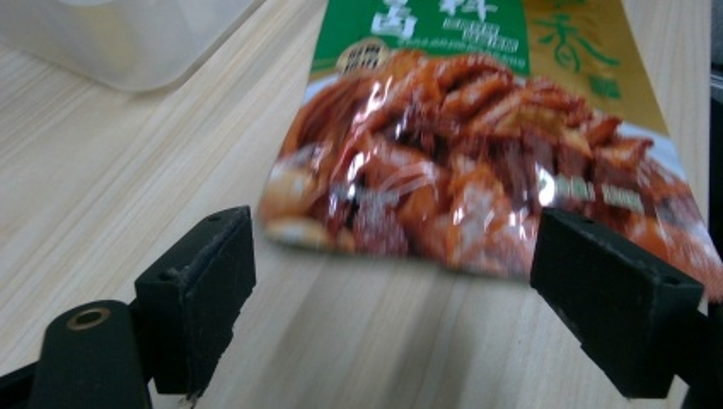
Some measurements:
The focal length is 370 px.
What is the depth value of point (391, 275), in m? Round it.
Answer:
roughly 0.13 meters
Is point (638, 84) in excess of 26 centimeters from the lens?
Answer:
no
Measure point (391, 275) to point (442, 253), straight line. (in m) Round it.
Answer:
roughly 0.02 meters
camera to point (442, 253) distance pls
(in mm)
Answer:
roughly 130 millimeters
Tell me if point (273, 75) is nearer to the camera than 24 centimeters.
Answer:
yes
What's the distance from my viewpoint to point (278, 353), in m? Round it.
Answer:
roughly 0.12 meters
